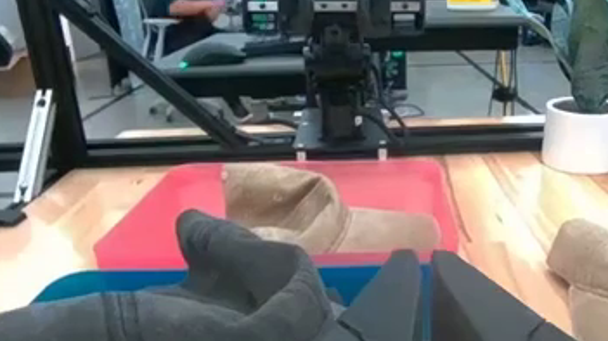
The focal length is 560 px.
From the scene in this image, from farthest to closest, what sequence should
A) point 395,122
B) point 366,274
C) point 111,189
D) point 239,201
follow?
point 395,122, point 111,189, point 239,201, point 366,274

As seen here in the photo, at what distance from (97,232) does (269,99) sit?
22.60 inches

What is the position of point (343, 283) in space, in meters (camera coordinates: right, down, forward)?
(0.026, 0.071, 0.354)

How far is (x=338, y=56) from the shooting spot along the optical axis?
0.702 metres

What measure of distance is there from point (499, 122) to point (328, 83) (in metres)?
0.280

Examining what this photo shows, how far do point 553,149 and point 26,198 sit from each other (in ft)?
2.073

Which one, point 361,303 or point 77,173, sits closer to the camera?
point 361,303

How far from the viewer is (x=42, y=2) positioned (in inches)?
28.30

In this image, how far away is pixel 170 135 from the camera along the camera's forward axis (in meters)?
0.828

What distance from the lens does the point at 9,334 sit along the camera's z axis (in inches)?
8.30

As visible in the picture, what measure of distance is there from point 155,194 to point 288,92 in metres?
0.629

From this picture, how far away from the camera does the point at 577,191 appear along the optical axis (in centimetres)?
59.5

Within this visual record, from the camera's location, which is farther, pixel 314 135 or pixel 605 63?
pixel 314 135

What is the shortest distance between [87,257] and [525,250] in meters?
0.405

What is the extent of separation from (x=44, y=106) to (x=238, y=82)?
42.0 cm

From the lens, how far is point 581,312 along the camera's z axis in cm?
37.5

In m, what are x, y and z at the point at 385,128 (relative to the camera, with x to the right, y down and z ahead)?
(0.112, -0.056, 0.752)

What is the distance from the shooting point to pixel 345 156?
0.740 metres

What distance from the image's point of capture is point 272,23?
596mm

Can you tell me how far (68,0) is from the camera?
723 millimetres

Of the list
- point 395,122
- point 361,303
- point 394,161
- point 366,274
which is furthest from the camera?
point 395,122

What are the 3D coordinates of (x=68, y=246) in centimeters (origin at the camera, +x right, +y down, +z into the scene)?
(-22.6, 7.4, 57.7)
